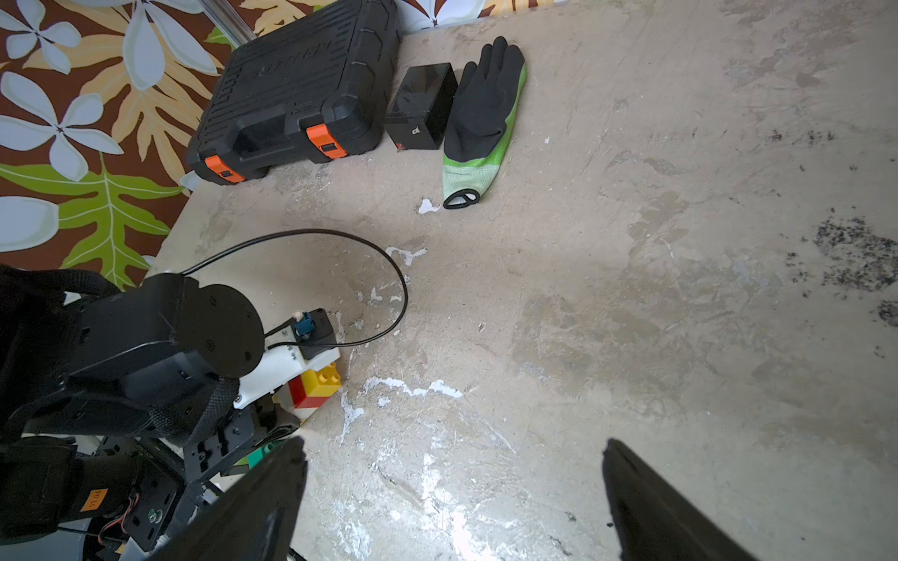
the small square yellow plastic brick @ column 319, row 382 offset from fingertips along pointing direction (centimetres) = 19
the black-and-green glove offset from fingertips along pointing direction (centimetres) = 39
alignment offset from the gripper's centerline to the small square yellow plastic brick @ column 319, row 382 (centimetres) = left by 13, down by 15
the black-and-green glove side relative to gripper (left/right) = right
